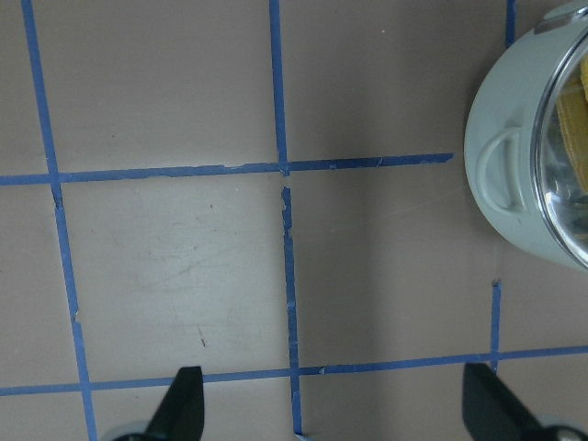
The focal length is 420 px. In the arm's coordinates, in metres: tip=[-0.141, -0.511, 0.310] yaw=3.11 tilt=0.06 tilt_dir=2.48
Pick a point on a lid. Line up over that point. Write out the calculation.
Lid: at (568, 146)
Where the gripper would land: (294, 235)
Offset right in the picture: about 0.261 m
Offset up in the picture: about 0.092 m
Picture right, in the arm's axes = (cos(yaw), sin(yaw)) = (cos(3.11), sin(3.11)) = (-1.000, 0.032)
Picture up, in the arm's axes = (-sin(yaw), cos(yaw)) = (-0.032, -1.000)
Move = offset right * picture right + offset up * picture up = 0.261 * (-1.000, 0.032) + 0.092 * (-0.032, -1.000) = (-0.264, -0.084) m
Target = tip + move = (-0.141, -0.511) + (-0.264, -0.084) = (-0.405, -0.595) m
Distance to move = sqrt((-0.264)^2 + (-0.084)^2) = 0.277 m
Lined up before moving (within 0.02 m)? 0.277 >= 0.02, so no
